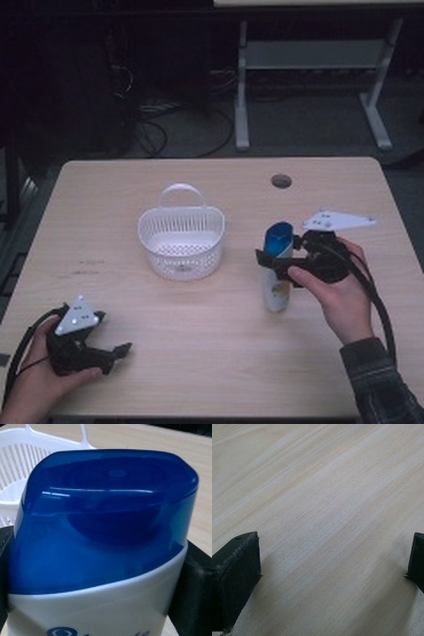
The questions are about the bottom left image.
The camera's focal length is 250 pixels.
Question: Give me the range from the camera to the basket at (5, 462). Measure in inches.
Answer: About 11.7 in from the camera.

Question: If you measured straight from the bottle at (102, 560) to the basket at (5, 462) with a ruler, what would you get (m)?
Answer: Around 0.280 m, point to point.

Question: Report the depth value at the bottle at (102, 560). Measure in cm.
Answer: It's about 6.6 cm away.

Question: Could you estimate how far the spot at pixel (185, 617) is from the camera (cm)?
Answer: 8.3 cm.

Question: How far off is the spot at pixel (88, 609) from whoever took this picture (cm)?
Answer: The camera is 7.0 cm from the spot at pixel (88, 609).

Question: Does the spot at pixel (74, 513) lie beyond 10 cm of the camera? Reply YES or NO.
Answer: NO

